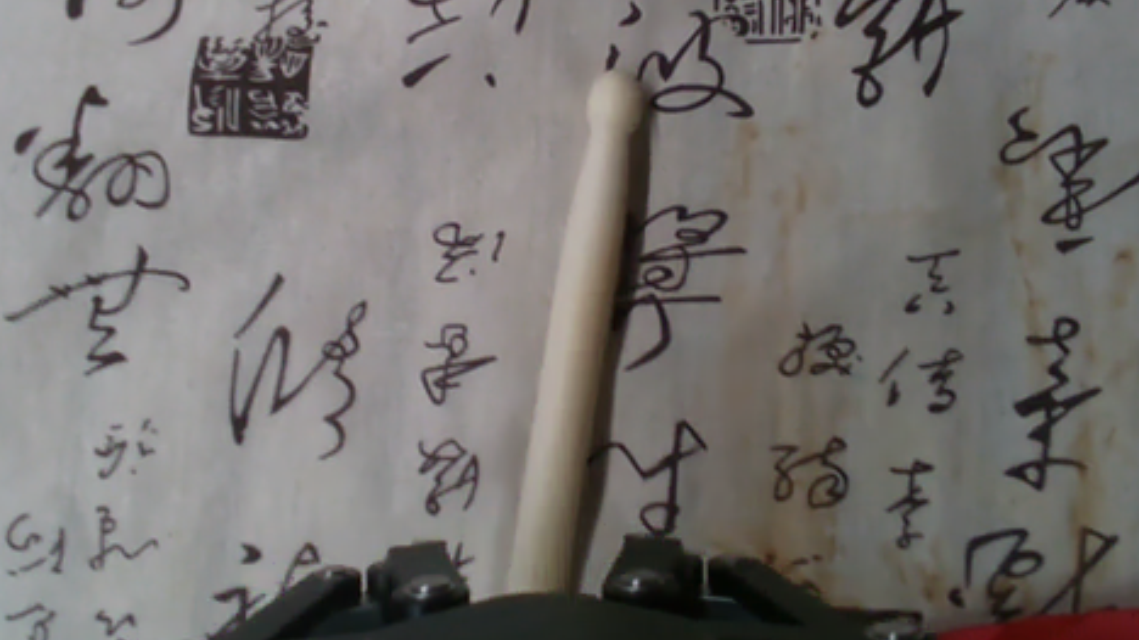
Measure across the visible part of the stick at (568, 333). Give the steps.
Physical size ≈ 1.6 cm
Edge pixels: (547, 330), (607, 339)
Size in the image = √((607 − 547)² + (339 − 330)²) = 61 px
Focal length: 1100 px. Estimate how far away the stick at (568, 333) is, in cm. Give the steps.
Depth = focal length × physical size ÷ size in the image = 1100 × 1.6 ÷ 61 = 28.9 cm
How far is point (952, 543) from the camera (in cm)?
28.0
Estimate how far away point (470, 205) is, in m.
0.291
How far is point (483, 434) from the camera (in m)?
0.285
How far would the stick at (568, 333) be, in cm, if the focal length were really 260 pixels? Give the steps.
Depth = focal length × physical size ÷ size in the image = 260 × 1.6 ÷ 61 = 6.8 cm
